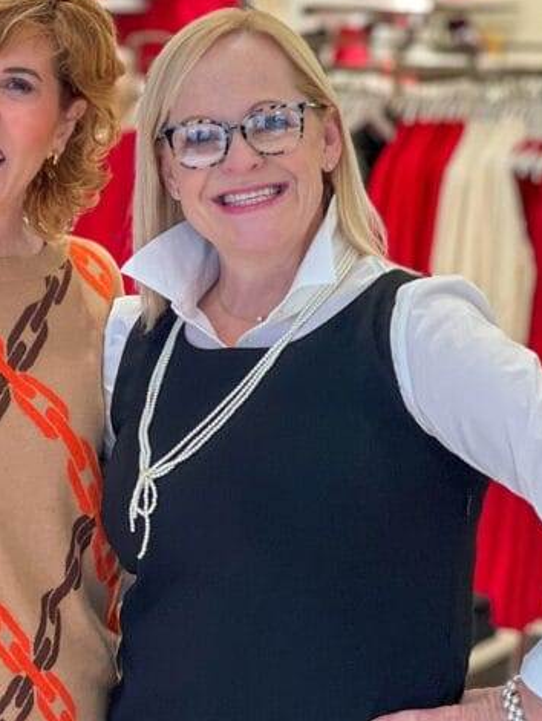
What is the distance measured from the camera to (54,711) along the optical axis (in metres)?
2.37

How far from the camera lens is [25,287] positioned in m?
2.49

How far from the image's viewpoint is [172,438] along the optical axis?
2.29m

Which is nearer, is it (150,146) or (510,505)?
(150,146)

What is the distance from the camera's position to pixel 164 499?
2.27 meters

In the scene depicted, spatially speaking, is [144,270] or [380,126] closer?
[144,270]

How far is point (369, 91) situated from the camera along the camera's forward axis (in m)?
6.90

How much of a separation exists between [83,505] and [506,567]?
13.4ft

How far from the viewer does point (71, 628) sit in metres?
2.40

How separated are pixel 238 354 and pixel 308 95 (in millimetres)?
259

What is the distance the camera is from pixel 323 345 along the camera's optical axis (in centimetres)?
225

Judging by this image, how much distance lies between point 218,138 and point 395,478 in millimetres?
364

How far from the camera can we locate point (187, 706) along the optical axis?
7.40 feet

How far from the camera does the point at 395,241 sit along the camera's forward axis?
21.9ft

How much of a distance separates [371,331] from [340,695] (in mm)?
328

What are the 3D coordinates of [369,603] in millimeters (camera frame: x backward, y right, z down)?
(-2218, 88, 217)

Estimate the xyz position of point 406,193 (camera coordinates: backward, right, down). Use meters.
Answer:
(-6.69, 0.36, -0.45)

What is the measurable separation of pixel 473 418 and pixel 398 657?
0.24m

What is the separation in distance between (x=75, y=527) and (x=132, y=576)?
0.26 ft

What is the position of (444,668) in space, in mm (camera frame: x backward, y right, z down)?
(-2293, 160, 284)

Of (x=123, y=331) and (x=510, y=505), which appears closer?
(x=123, y=331)
